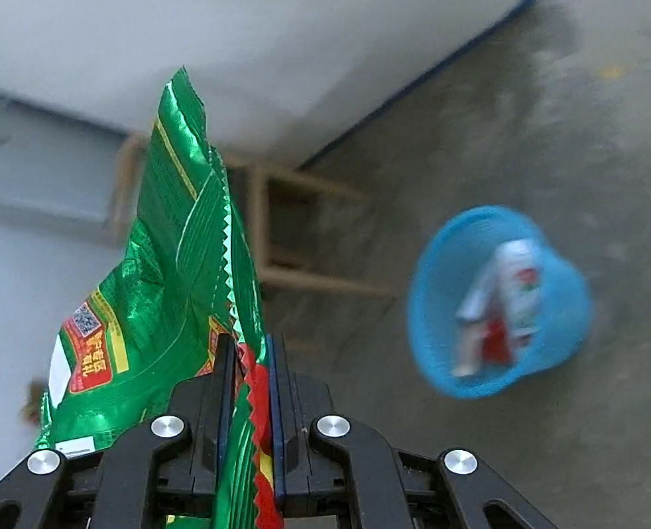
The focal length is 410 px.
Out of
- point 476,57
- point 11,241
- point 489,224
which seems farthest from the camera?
point 11,241

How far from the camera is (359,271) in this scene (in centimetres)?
118.2

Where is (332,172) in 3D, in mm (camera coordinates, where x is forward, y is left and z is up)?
(1421, -29, 325)

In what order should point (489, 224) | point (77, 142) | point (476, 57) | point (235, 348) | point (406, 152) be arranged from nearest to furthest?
1. point (235, 348)
2. point (489, 224)
3. point (476, 57)
4. point (406, 152)
5. point (77, 142)

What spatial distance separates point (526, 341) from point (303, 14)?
0.834 metres

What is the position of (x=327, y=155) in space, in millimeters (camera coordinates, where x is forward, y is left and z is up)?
(1475, -13, 401)

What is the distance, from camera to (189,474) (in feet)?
0.218

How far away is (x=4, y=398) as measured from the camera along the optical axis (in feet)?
5.589

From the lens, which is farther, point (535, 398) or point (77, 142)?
point (77, 142)

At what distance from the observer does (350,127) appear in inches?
51.54

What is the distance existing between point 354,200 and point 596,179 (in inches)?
31.11

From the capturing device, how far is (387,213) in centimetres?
110.3

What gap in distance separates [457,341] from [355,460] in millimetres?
546

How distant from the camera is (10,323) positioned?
177.7 cm

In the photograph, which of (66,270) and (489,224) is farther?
(66,270)

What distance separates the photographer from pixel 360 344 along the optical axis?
1111 mm

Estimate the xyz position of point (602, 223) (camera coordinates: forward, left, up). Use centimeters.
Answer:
(56.0, -46.4, 5.9)

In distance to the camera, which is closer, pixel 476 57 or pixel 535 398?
pixel 535 398

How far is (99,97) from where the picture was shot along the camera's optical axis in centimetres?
127.1

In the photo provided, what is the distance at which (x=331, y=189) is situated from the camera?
124.3 centimetres

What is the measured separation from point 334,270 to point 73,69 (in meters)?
1.142

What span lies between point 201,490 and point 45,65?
1572mm

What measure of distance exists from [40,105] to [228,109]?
90.8 cm
